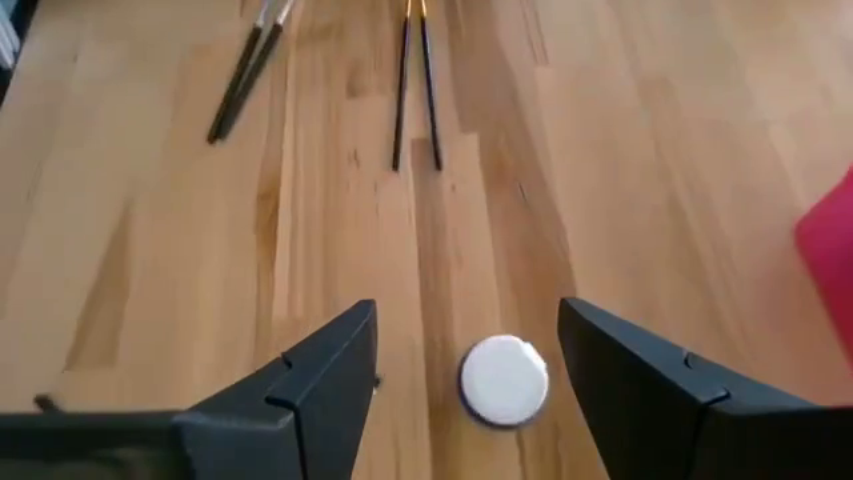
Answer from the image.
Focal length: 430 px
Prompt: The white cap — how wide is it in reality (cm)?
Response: roughly 2.8 centimetres

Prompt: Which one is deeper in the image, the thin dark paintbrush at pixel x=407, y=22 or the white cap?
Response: the thin dark paintbrush

